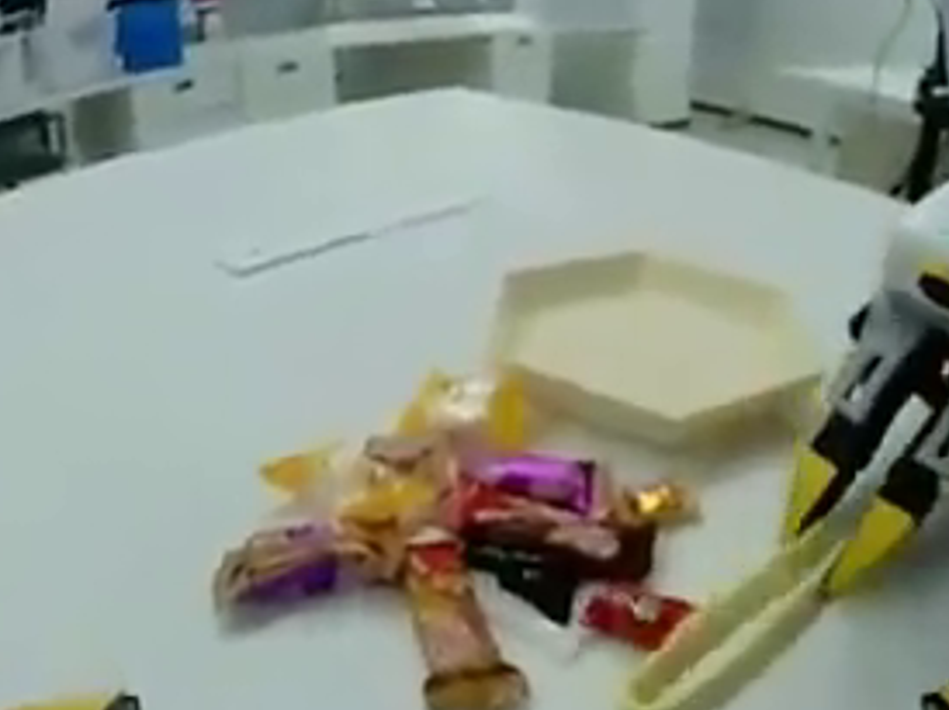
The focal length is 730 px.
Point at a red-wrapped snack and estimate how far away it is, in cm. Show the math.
Location: (642, 618)
Endpoints: (585, 601), (678, 629)
Size in the image = sqrt((678 - 585)^2 + (629 - 601)^2) = 97 px
Real size ≈ 3.9 cm
Depth = focal length * real size / size in the image = 730 * 3.9 / 97 = 29.4 cm
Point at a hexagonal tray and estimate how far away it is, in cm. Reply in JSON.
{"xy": [649, 348], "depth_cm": 47.4}
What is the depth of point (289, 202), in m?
0.740
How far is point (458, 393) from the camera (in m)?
0.384
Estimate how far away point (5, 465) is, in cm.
35.2
